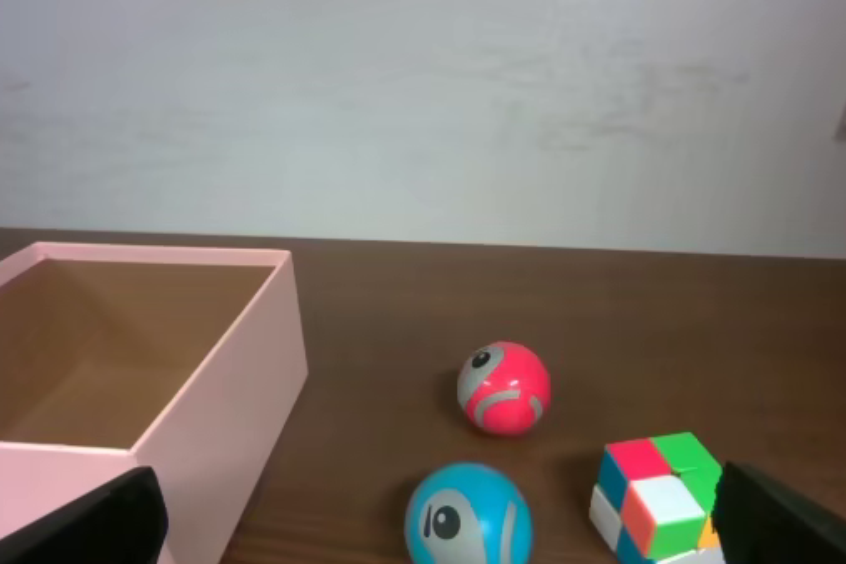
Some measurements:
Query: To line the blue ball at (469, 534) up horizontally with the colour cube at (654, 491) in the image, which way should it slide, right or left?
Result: Right
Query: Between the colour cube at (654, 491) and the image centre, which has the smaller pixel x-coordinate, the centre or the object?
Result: The centre
